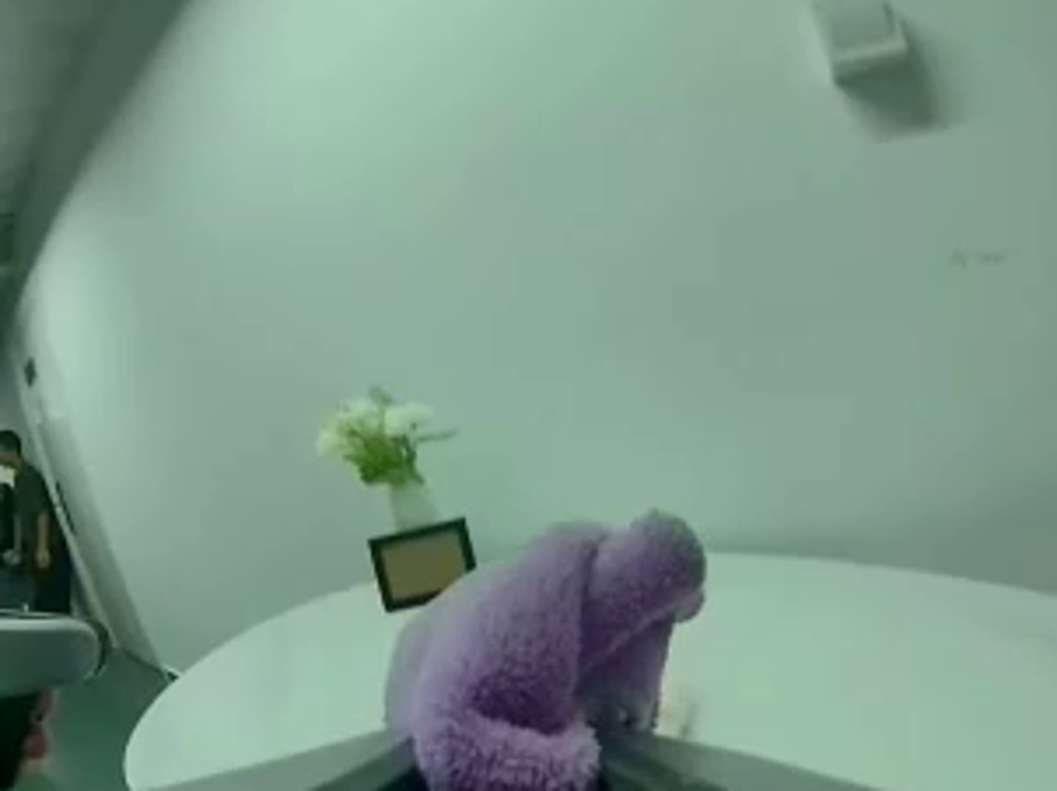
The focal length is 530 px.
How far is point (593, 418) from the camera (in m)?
0.749
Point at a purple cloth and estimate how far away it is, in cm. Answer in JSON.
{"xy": [544, 645], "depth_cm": 8.9}
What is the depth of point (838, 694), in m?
0.418
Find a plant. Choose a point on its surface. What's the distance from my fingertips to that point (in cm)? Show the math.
Where the fingertips would meet: at (488, 723), depth: about 10.7 cm
Plant: at (372, 432), depth: about 69.5 cm
Forward = object depth - fingertip depth = 69.5 - 10.7 = 58.8 cm
Right of the fingertips: about -19.3 cm
Down from the fingertips: about -11.1 cm
Total distance = sqrt(forward^2 + right^2 + down^2) = sqrt(58.8^2 + (-19.3)^2 + (-11.1)^2) = 62.9 cm
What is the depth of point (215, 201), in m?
1.007
